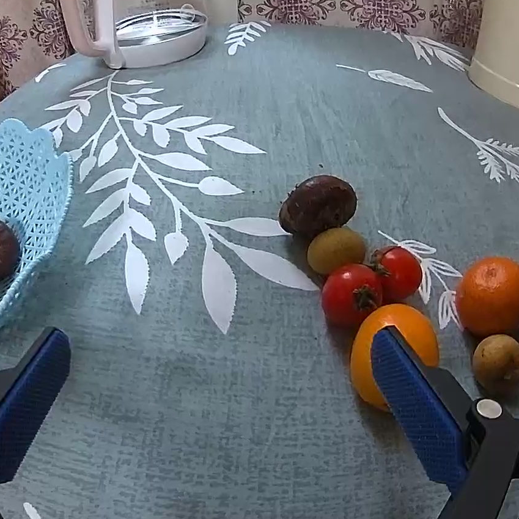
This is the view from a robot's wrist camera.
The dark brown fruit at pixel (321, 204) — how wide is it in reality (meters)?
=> around 0.027 metres
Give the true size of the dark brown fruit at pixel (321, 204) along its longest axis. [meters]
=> around 0.043 metres
